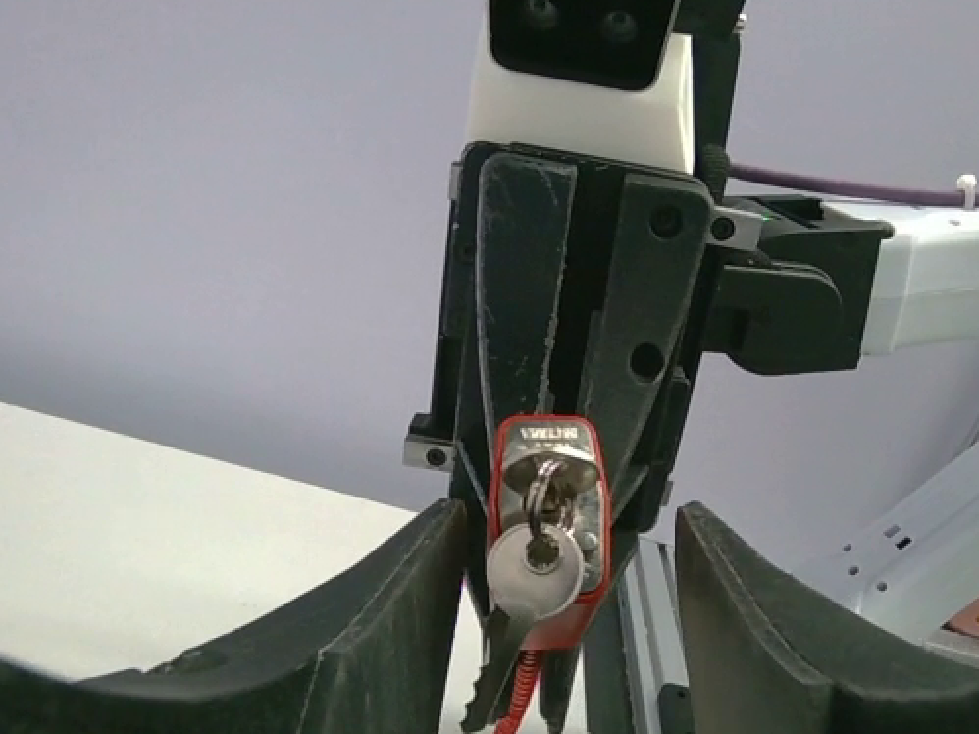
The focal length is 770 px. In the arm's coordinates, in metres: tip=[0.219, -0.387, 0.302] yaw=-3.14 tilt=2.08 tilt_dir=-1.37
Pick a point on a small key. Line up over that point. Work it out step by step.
Small key: at (530, 591)
Going straight down, the gripper lands: below the image
Gap right in the image ≈ -0.003 m
Gap up in the image ≈ -0.020 m, after correcting for the viewing angle (in raw pixels, the point is above the landing spot)
Image right, in the arm's axes = (cos(yaw), sin(yaw)) = (cos(-3.14), sin(-3.14)) = (-1.000, -0.002)
Image up, in the arm's axes = (-sin(yaw), cos(yaw)) = (0.002, -1.000)
Move = gap right * image right + gap up * image up = -0.003 * (-1.000, -0.002) + (-0.020) * (0.002, -1.000) = (0.003, 0.020) m
Goal = tip + move = (0.219, -0.387) + (0.003, 0.020) = (0.222, -0.367) m
Length of the move = sqrt(0.003^2 + 0.020^2) = 0.02022 m
Lined up before moving (within 0.02 m)? 0.02022 >= 0.02, so no
